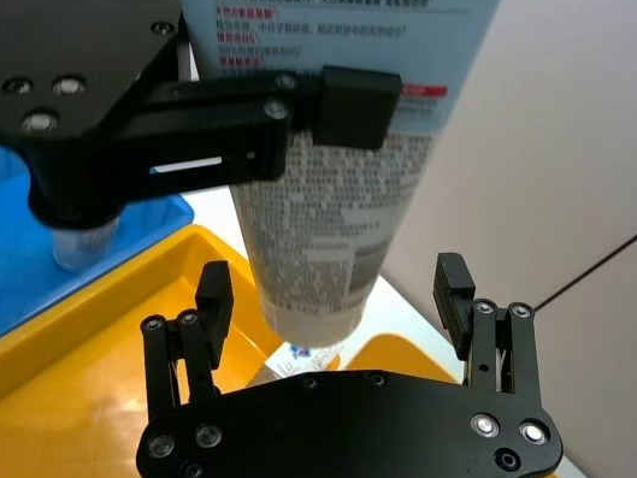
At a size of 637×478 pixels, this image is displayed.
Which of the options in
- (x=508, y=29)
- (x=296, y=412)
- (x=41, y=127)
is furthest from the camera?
(x=508, y=29)

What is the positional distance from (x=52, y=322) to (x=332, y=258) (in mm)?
253

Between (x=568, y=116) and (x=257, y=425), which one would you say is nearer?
(x=257, y=425)

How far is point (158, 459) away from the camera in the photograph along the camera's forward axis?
0.09 meters

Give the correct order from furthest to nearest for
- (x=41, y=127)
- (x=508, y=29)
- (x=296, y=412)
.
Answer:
(x=508, y=29) → (x=296, y=412) → (x=41, y=127)

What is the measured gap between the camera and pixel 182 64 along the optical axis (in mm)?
106

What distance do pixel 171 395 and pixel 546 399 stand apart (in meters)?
0.50

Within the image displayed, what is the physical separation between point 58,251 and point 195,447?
36.6cm

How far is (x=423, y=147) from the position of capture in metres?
0.11

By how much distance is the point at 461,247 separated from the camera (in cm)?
49.5

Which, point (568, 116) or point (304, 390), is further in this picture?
point (568, 116)

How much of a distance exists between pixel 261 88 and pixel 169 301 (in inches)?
14.56

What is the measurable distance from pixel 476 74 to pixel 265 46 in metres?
0.35

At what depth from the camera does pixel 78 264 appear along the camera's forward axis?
40.2 centimetres

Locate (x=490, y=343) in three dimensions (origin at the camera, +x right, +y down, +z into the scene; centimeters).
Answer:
(4.6, 2.8, 12.9)

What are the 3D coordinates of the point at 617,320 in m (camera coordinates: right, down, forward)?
(0.266, 0.073, 0.422)

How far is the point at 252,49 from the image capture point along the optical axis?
10.1 centimetres

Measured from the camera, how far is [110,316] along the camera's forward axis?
38.5cm

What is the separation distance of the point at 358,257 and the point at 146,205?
0.36 metres

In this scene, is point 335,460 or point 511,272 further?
point 511,272

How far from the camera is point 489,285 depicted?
0.49m

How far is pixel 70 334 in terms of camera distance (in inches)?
13.78

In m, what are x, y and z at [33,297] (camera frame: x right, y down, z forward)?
(-0.235, 0.049, 0.387)
